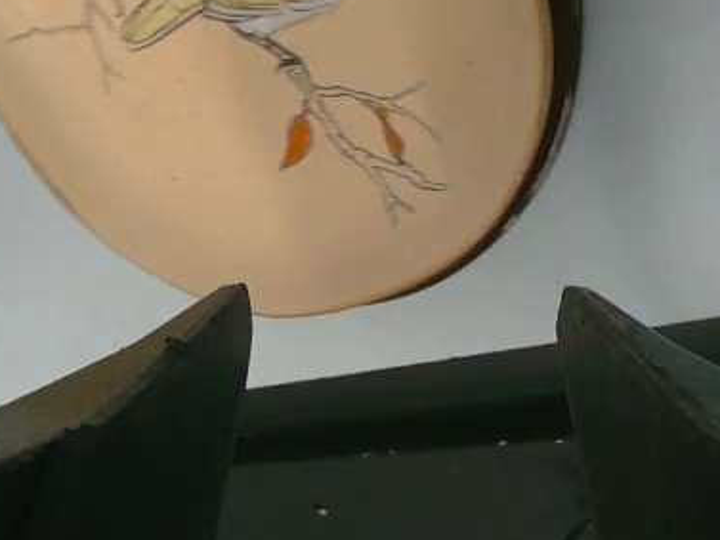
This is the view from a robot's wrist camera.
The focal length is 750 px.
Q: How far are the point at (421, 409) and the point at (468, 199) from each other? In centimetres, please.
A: roughly 12.1 cm
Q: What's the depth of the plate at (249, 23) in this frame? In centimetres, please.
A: roughly 23.3 cm
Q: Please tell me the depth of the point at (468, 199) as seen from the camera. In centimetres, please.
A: roughly 22.3 cm
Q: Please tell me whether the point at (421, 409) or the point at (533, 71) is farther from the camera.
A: the point at (421, 409)
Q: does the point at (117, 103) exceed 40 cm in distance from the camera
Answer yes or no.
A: no
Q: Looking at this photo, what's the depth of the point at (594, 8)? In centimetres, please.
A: roughly 20.5 cm
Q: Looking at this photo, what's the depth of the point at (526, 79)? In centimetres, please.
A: roughly 19.5 cm
